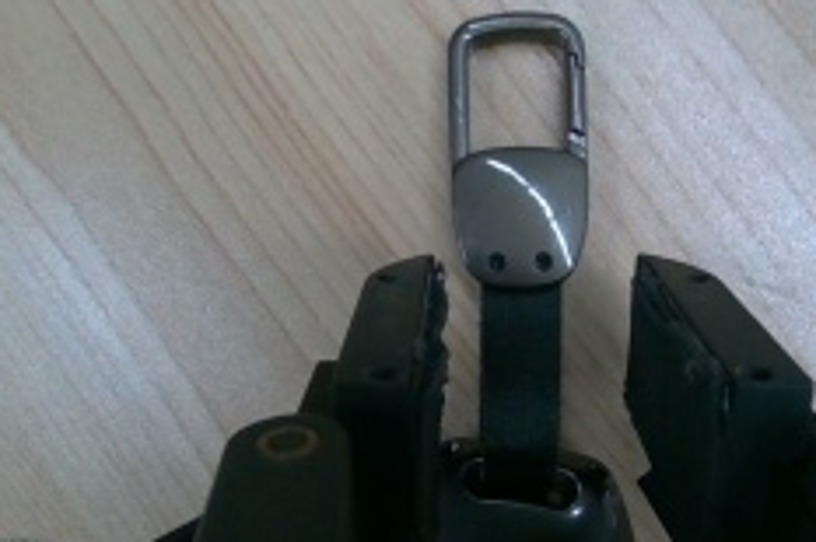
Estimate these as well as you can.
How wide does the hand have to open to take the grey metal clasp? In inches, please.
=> 0.8 in.
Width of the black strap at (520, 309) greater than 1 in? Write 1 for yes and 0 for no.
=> 0
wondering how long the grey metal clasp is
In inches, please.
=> 1.6 in.
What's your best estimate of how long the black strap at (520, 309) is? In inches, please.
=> 1.2 in.
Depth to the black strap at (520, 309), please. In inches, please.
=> 4.4 in.
